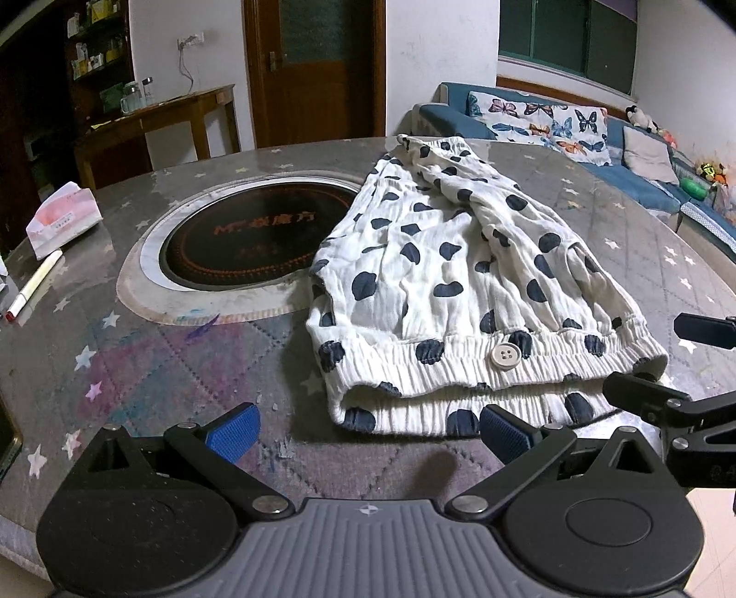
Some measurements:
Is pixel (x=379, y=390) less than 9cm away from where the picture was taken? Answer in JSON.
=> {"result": false}
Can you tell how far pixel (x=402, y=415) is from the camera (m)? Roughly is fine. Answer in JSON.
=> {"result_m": 0.16}
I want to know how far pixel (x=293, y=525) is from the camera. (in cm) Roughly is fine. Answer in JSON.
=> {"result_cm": 5}
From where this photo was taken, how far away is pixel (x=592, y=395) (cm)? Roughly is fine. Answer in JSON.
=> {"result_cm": 17}
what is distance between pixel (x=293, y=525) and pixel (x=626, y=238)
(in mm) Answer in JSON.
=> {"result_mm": 459}
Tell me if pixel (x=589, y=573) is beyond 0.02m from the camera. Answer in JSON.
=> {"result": true}
